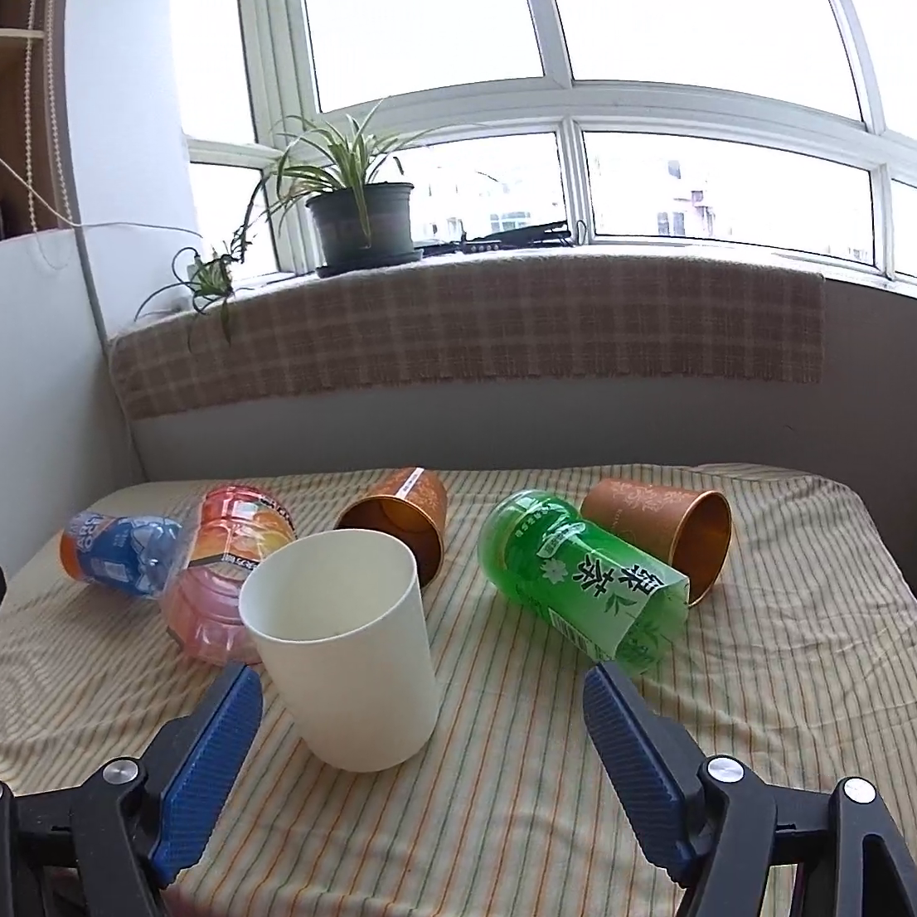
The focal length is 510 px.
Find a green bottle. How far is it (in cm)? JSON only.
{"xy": [619, 603], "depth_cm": 22.7}
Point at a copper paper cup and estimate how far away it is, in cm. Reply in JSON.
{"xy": [670, 516], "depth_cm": 26.0}
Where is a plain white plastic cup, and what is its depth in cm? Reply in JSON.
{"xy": [333, 607], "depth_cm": 24.4}
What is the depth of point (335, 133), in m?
0.528
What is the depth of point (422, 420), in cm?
58.0
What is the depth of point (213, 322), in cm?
57.5
